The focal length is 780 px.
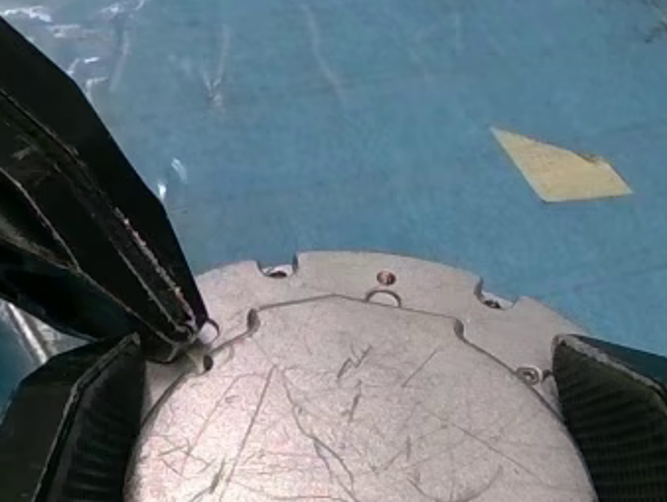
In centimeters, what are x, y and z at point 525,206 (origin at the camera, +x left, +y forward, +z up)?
(-4.6, 19.3, 1.0)

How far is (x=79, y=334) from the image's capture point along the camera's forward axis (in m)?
0.107

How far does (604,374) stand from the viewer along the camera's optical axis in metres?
0.092

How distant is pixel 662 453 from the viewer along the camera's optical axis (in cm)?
7.9

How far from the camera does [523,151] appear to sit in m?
0.207

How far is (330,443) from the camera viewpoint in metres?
0.088

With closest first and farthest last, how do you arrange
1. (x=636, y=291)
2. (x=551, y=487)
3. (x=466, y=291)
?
(x=551, y=487), (x=466, y=291), (x=636, y=291)

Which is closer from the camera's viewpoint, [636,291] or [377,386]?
[377,386]

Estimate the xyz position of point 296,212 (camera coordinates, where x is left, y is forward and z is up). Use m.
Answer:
(0.009, 0.181, 0.009)

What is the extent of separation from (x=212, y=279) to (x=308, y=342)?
22 millimetres

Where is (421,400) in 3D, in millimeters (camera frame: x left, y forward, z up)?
(-10, 93, -18)

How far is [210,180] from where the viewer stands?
18.5 cm

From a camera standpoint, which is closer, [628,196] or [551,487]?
[551,487]

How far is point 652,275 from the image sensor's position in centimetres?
18.3

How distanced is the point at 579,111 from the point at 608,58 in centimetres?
3.1

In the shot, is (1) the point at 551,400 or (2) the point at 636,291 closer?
(1) the point at 551,400

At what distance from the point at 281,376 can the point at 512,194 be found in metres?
0.116

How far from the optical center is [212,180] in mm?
185

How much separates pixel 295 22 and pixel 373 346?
0.158m

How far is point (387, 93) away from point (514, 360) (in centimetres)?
12.4

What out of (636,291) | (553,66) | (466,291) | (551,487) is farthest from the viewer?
(553,66)

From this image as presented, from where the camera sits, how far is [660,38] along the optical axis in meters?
0.254
